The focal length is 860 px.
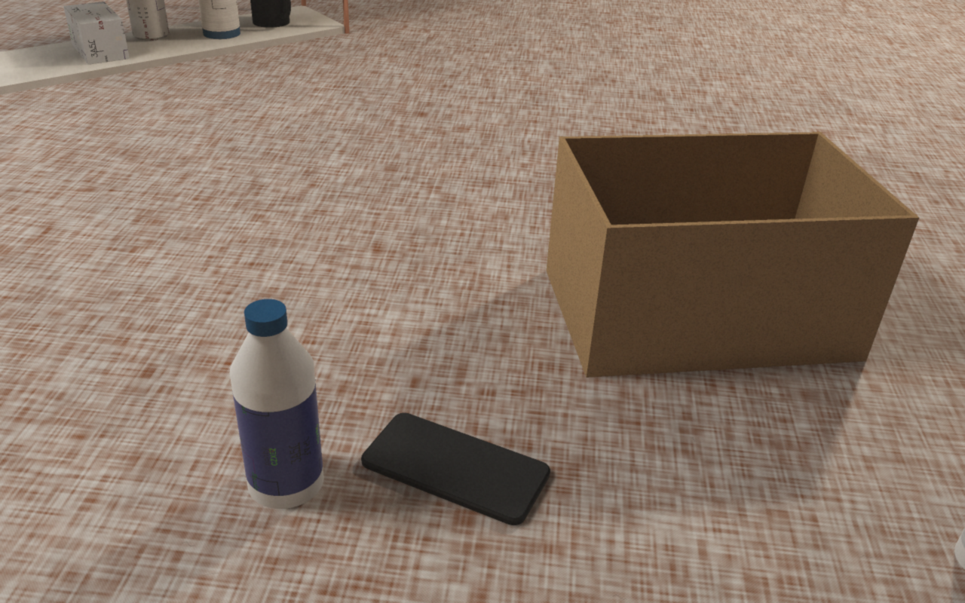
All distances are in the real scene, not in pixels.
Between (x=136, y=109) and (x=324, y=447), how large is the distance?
2.805ft

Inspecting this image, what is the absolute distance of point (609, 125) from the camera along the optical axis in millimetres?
1395

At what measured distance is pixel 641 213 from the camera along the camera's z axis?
98.5 centimetres

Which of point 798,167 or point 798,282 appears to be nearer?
point 798,282

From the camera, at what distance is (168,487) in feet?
2.334

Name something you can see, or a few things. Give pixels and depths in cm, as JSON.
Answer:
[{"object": "phone", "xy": [457, 467], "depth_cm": 73.2}]

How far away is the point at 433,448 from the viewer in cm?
75.1

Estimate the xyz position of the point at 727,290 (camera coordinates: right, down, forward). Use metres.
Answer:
(0.233, -0.010, 0.817)

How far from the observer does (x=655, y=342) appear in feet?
2.758

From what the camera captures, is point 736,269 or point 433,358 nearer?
point 736,269

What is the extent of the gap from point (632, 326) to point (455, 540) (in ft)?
0.907

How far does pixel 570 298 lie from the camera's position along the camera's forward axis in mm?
904

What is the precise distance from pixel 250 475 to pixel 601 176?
0.498 meters

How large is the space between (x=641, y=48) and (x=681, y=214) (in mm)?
854

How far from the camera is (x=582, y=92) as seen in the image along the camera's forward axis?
1.516m

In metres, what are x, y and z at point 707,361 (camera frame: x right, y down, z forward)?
(0.226, 0.060, 0.864)

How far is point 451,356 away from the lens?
2.862 ft

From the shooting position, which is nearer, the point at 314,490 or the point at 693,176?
the point at 314,490
